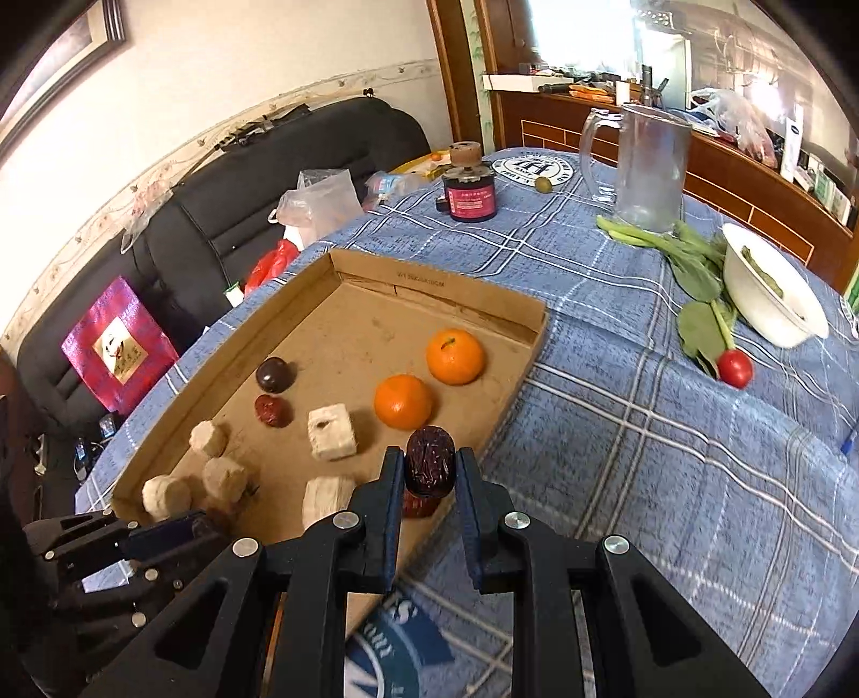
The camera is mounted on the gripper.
Question: Of the orange at (403, 398) and the dark round fruit at (430, 471), which lies nearer to the camera?
Answer: dark round fruit

Question: Would you mind estimating how wide the dark round fruit at (430, 471) is, in cm? Just the number.
Answer: 1.7

Question: the orange at (403, 398) broader than 7 centimeters
(Y/N)
Answer: N

Question: distance the orange at (403, 398) and the dark round fruit at (430, 471)
Report lengths in cm. Just the number.
Answer: 7.5

